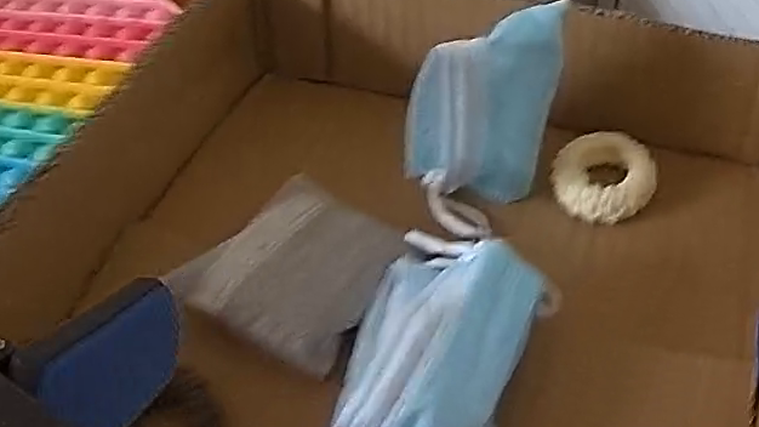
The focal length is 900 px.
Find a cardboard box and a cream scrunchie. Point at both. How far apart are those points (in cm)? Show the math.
Cardboard box: pixel (633, 426), depth: about 27.6 cm
Cream scrunchie: pixel (593, 201), depth: about 35.0 cm
Gap across the image: about 6.5 cm
Depth gap = 35.0 - 27.6 = 7.4 cm
Total distance = sqrt(gap across the image^2 + depth gap^2) = sqrt(6.5^2 + 7.4^2) = 9.8 cm
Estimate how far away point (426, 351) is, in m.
0.256
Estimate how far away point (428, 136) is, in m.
0.340
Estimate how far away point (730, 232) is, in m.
0.351
